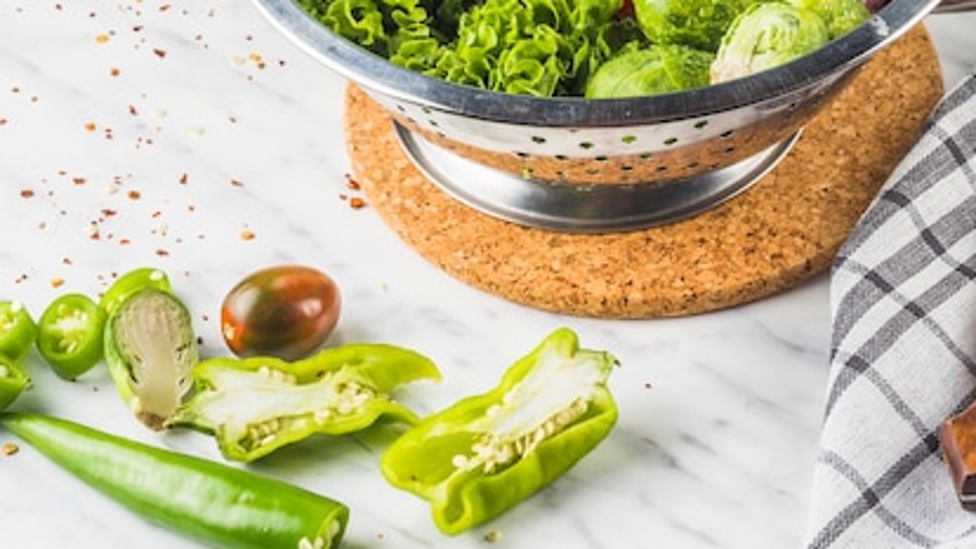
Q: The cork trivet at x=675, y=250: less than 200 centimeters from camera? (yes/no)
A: yes
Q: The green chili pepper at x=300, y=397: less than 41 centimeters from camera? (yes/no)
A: no
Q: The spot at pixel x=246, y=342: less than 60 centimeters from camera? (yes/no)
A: no
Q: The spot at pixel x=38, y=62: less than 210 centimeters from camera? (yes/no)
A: yes
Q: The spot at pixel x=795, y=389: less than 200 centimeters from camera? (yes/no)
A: yes
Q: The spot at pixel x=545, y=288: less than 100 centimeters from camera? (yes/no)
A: yes
